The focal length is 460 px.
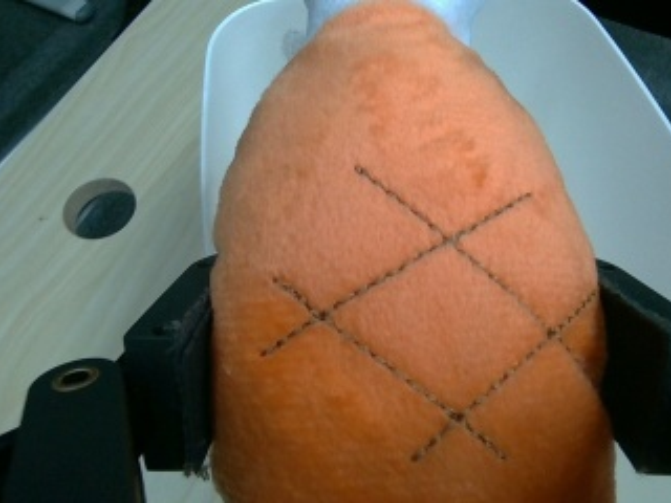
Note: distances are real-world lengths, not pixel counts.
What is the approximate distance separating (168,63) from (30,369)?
25.0cm

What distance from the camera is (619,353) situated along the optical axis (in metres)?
0.074

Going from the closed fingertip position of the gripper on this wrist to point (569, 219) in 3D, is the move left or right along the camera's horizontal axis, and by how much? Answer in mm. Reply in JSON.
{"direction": "right", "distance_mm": 23}

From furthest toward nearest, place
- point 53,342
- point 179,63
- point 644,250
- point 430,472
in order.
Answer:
point 179,63, point 53,342, point 644,250, point 430,472

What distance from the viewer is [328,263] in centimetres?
6.6

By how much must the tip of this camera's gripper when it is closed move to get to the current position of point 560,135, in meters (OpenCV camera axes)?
(0.108, -0.070, 0.131)

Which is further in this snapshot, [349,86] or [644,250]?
[644,250]

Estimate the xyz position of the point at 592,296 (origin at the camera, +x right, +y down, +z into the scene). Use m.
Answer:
(0.043, 0.008, 0.074)

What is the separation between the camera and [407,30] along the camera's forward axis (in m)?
0.076

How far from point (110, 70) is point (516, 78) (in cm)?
31.3

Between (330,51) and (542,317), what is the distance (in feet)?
0.182

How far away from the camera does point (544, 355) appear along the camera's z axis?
0.219 ft

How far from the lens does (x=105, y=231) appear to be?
0.330 m

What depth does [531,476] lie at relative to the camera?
0.214 ft

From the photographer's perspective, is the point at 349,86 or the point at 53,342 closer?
the point at 349,86

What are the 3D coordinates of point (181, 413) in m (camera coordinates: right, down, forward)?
(-0.023, 0.024, 0.069)

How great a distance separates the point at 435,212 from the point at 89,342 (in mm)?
284

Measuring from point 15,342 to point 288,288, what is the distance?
29.5 cm

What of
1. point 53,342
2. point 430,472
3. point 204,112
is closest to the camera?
point 430,472

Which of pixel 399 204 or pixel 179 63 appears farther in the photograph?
pixel 179 63

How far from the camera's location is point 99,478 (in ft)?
0.164

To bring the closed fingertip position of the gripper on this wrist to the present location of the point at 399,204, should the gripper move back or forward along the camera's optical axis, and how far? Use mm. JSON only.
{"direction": "back", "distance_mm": 45}

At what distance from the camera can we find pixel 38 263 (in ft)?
1.012

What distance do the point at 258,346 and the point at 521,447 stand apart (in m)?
0.041

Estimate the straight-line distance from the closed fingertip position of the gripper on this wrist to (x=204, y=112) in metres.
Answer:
0.109

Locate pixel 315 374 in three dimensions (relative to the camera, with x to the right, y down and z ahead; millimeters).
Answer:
(-3, 18, 65)

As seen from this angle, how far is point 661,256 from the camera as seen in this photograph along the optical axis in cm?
19.9
